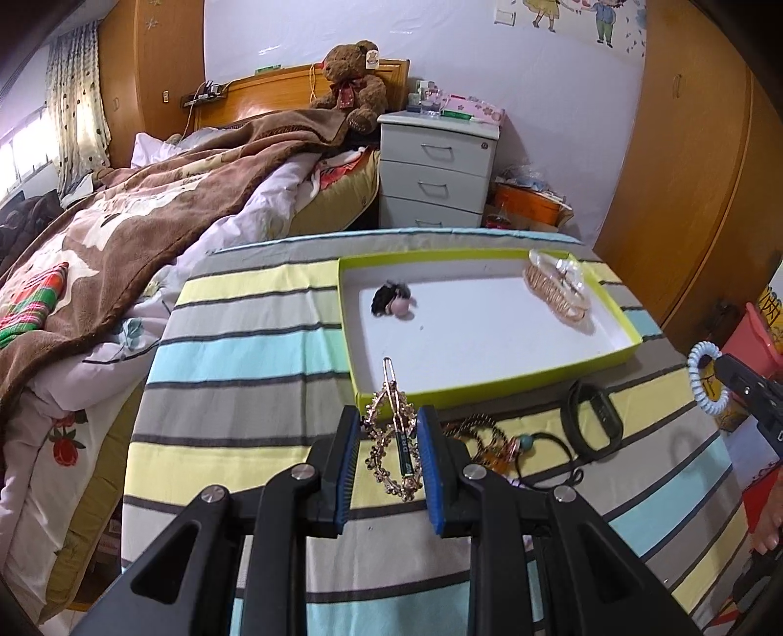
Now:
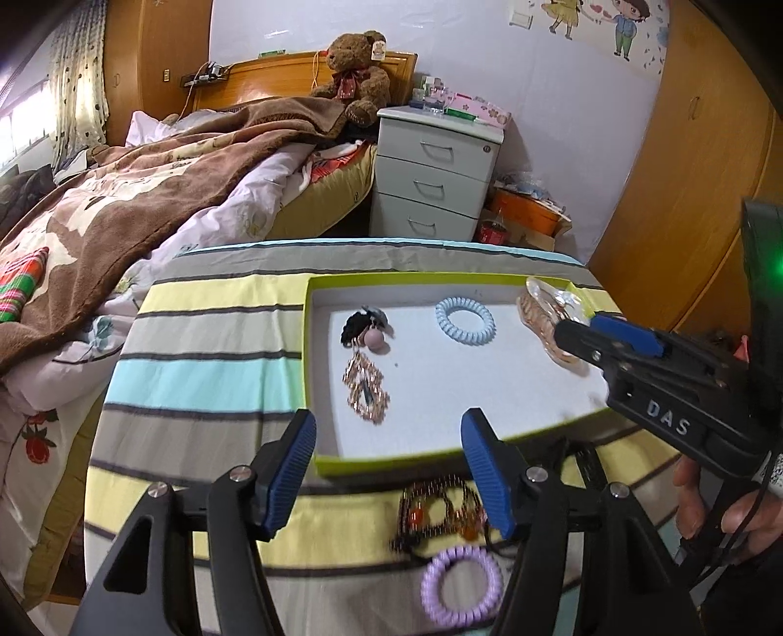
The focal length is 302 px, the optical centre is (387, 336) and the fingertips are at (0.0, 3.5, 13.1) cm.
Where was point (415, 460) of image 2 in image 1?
[447, 399]
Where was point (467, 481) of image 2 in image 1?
[494, 420]
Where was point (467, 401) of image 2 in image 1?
[487, 353]
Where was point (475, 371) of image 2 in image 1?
[491, 329]
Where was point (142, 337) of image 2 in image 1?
[182, 324]
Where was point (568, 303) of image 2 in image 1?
[568, 269]
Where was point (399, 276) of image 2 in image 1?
[417, 255]
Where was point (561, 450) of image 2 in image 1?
[574, 394]
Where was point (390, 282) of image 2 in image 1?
[410, 260]
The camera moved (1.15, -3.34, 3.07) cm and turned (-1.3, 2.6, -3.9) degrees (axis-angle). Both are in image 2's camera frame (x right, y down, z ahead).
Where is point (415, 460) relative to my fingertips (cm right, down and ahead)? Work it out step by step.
Same point in image 1: (447, 399)
Lens distortion: too large to triangulate
Depth by eye ≈ 16.4 cm
Right of the camera ≈ 1.7 cm
Down from the camera ≈ 7.2 cm
From the fingertips = (right, down, depth) − fingertips = (1.7, 7.2, 16.4) − (0.0, 3.5, 13.1) = (1.7, 3.7, 3.3) cm
Would the fingertips close on that exact spot? no
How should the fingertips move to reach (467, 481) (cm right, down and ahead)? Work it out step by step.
Same point in image 1: (494, 420)
Lens distortion: too large to triangulate
Depth by eye ≈ 17.6 cm
Right of the camera ≈ 5.2 cm
Down from the camera ≈ 9.5 cm
From the fingertips = (right, down, depth) − fingertips = (5.2, 9.5, 17.6) − (0.0, 3.5, 13.1) = (5.2, 6.0, 4.5) cm
Would the fingertips close on that exact spot? no
